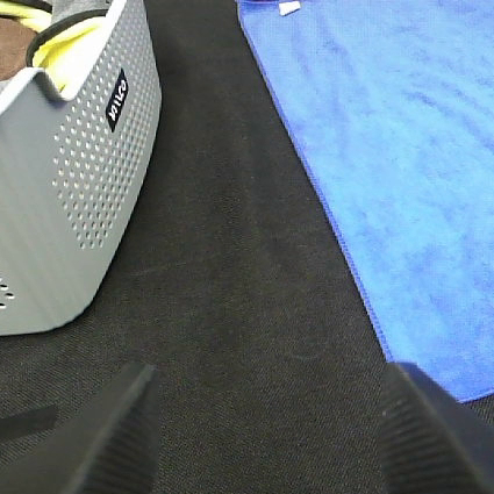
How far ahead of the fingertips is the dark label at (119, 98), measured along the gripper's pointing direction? 0.377 metres
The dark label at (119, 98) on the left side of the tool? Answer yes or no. Yes
